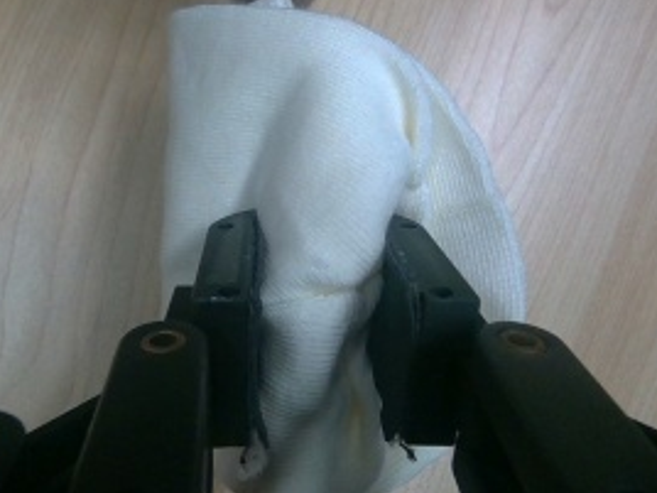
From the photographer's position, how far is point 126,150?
160 mm

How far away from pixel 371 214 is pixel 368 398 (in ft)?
0.11

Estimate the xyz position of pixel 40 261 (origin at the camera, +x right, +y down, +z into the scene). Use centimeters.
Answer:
(-8.9, 0.5, 15.4)

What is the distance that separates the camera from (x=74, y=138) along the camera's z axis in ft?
0.52

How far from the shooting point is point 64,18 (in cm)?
15.8

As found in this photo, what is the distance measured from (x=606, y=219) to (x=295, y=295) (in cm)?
13.3

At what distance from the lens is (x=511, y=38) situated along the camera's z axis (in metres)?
0.18

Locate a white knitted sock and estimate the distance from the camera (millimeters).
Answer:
(332,180), 91 millimeters

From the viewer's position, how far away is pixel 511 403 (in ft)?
0.21

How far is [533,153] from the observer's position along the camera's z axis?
180mm

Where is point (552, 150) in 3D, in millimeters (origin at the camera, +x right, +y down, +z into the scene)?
(71, -31, 181)

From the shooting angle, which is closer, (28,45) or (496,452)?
(496,452)

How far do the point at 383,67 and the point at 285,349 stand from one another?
2.07 inches

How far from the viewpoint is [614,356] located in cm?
18.1

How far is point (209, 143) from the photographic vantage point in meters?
0.10

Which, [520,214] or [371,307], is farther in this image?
[520,214]

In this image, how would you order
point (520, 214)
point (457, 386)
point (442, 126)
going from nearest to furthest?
point (457, 386) < point (442, 126) < point (520, 214)
